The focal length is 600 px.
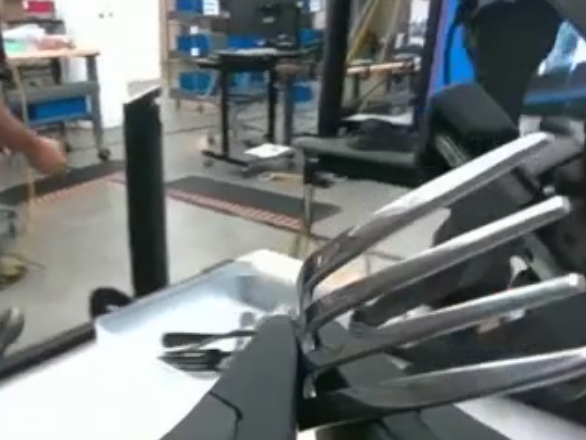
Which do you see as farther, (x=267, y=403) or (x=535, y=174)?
(x=535, y=174)

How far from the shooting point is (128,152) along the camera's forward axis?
1.97 meters

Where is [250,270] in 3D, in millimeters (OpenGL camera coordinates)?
(-61, -71, -834)

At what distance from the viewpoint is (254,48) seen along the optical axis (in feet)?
15.37

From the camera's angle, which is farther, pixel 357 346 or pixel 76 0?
pixel 76 0

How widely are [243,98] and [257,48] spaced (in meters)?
0.75

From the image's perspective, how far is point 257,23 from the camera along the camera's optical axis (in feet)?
14.87

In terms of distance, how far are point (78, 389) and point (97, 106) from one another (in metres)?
4.75

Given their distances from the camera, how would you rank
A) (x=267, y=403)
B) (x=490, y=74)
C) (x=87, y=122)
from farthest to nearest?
1. (x=87, y=122)
2. (x=490, y=74)
3. (x=267, y=403)

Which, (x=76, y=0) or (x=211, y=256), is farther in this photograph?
(x=76, y=0)

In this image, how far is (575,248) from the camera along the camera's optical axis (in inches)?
9.96

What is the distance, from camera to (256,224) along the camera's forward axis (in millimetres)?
3673

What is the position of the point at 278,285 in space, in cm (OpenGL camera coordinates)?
(-2.2, -8.9, -80.6)

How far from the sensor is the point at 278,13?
14.936 feet

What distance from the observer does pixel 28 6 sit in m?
5.21

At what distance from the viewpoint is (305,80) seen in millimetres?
5233

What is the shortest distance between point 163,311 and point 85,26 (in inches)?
216.52

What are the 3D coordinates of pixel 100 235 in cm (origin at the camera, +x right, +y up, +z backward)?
(-113.0, -9.3, -343.1)

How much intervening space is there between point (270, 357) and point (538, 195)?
0.20 metres

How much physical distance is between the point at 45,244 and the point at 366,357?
347.7 cm

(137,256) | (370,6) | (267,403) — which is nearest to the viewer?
(267,403)

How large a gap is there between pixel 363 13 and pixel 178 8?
16.153 ft

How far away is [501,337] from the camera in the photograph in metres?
0.25
